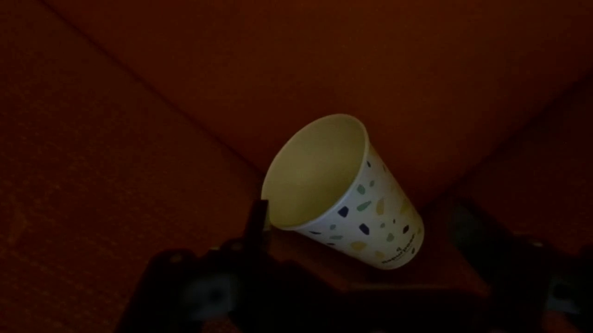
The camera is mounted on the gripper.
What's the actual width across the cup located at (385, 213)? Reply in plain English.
To grasp the cup located at (385, 213), the gripper must open about 2.9 in.
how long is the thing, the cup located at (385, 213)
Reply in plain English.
A ruler laid along the cup located at (385, 213) would read about 4.7 in.
